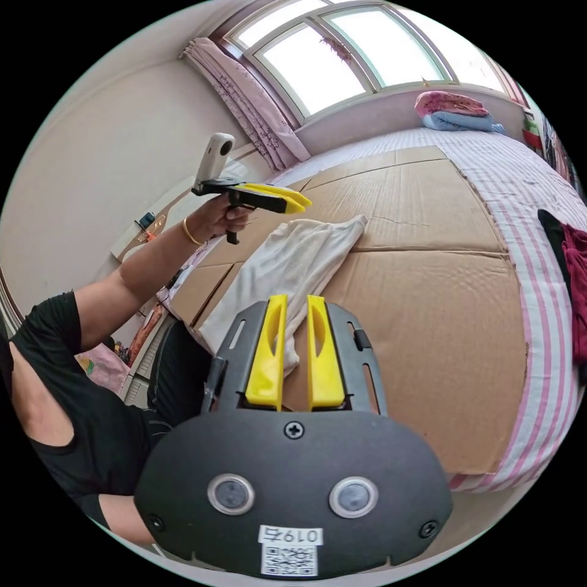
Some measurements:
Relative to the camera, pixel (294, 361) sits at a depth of 15 inches.
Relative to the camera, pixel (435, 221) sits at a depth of 16 inches.
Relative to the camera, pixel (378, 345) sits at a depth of 13 inches.
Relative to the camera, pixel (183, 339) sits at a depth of 45 inches.
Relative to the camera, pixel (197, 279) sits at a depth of 54 inches.
